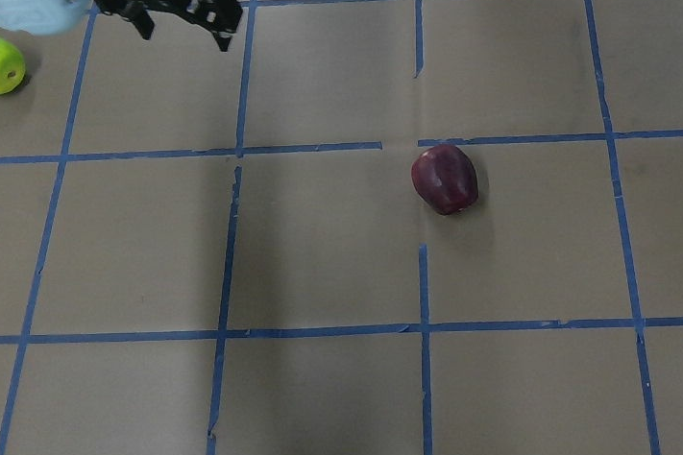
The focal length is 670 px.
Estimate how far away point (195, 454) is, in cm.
74.3
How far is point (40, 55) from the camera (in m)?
0.978
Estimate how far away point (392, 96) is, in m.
0.915
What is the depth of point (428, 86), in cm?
91.5
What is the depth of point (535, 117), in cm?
89.5
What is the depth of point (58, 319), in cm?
81.2
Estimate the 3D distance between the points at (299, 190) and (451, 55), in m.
0.284
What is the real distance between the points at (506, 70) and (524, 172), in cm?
15.1
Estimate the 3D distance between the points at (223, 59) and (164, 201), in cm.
21.9
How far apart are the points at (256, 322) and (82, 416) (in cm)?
22.0
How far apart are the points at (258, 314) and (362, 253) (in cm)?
14.2
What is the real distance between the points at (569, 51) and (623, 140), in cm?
15.1
